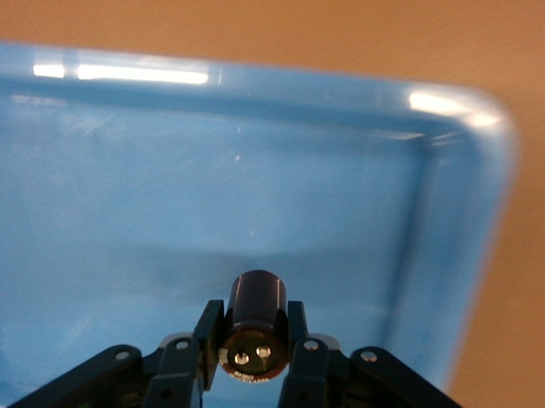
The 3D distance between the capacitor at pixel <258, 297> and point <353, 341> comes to 10.9 cm.
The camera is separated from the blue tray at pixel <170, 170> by 18.5 cm.
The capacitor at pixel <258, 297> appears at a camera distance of 14.5 cm.
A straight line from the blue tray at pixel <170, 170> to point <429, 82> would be 14.8 cm long.
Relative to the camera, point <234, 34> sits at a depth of 16.6 cm.
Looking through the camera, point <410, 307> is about 21.1 cm away.
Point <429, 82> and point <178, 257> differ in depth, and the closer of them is point <429, 82>.
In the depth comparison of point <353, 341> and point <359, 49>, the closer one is point <359, 49>.
